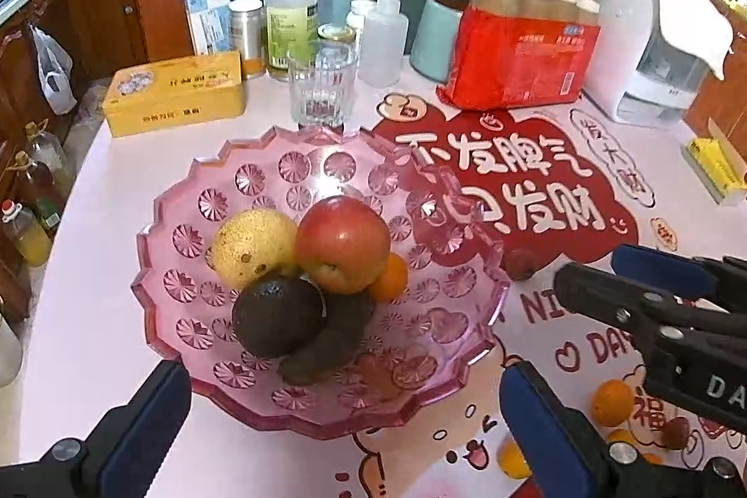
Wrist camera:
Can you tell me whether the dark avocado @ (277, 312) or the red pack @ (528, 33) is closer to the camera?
the dark avocado
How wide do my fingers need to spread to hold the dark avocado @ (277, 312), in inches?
2.6 in
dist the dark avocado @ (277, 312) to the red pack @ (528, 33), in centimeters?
47.7 cm
